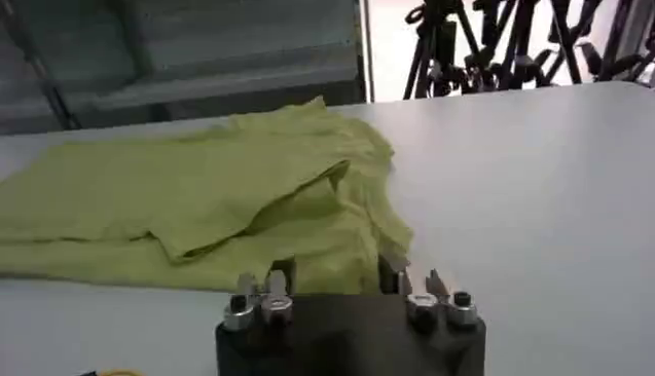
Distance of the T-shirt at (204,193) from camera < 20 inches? yes
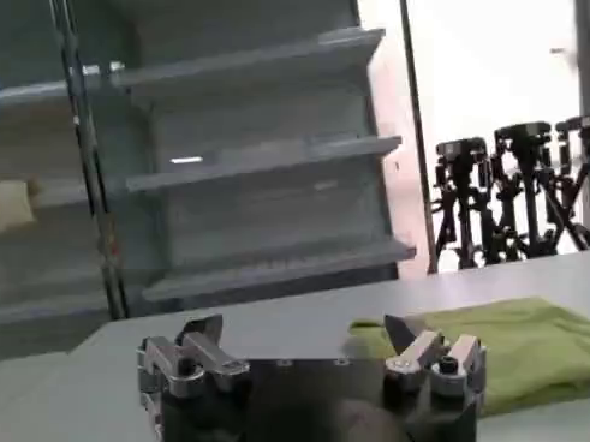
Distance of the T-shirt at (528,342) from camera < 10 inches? no
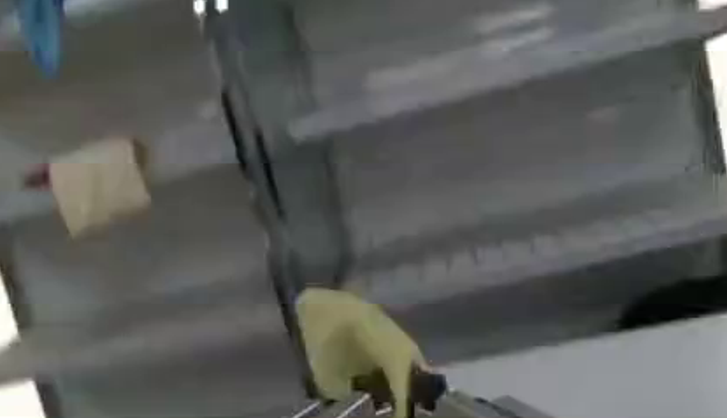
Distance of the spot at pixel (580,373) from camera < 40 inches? yes
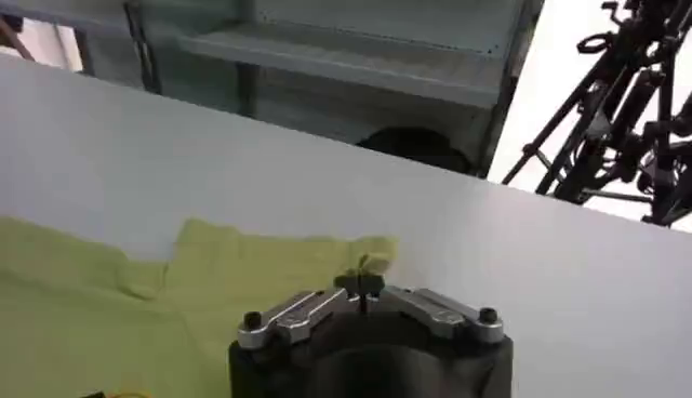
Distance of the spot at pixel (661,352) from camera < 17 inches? yes
